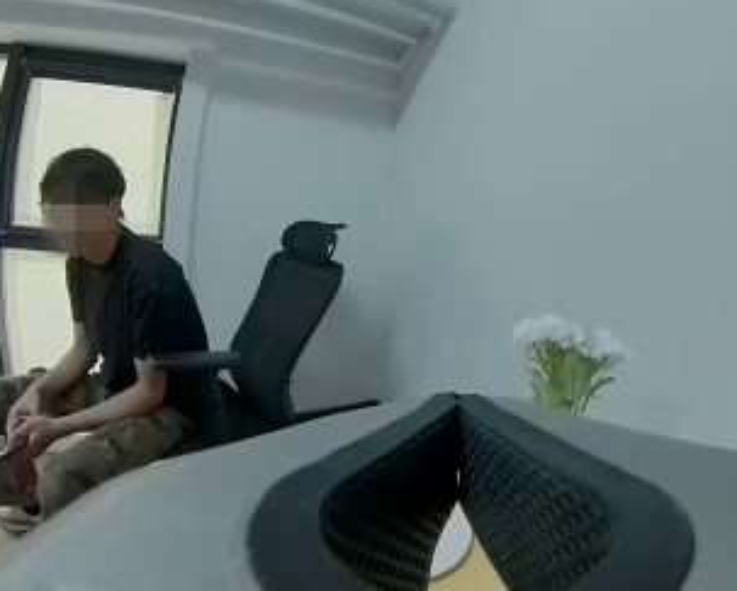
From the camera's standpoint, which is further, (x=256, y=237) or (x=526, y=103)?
(x=256, y=237)

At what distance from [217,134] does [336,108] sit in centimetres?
58.7

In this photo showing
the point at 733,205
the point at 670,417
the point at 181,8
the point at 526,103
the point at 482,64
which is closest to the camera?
the point at 733,205

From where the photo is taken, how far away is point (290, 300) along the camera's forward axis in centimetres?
141.0

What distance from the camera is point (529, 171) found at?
0.971 meters

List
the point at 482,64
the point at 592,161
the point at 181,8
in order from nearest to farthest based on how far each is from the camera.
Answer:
the point at 592,161
the point at 482,64
the point at 181,8

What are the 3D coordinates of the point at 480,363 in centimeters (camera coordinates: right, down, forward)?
(38.5, 25.0, 127.2)

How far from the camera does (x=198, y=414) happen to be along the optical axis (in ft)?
3.464

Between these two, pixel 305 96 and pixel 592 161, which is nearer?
pixel 592 161

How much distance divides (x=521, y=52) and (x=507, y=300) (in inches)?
32.26

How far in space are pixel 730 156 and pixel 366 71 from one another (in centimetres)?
172.0

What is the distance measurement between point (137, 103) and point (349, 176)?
1.141 meters

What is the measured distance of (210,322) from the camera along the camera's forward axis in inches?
68.40

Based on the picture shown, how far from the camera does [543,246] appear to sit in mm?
949

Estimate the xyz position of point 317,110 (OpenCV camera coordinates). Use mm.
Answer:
(-281, -887, 1675)

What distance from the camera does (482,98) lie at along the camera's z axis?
1134mm

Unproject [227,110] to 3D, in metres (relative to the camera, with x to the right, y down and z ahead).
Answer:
(-0.672, -0.800, 1.532)

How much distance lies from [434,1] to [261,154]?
1.035 m

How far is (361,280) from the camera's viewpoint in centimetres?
196.7

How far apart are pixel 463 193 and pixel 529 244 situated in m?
0.388

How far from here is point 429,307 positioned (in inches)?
61.77

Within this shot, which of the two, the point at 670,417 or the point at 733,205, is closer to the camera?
the point at 733,205

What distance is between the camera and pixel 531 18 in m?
0.866
